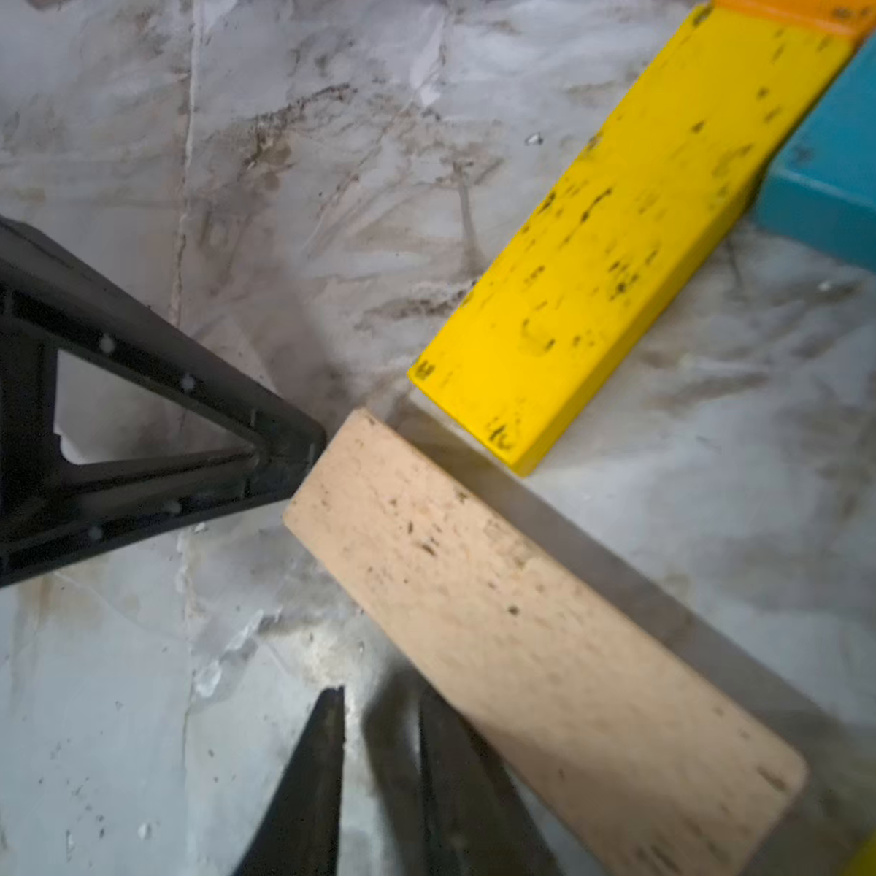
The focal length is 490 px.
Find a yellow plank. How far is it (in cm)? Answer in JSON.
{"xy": [659, 771], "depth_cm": 7.0}
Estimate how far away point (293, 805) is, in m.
0.066
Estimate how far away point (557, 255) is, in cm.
9.6
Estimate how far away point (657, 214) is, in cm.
9.0
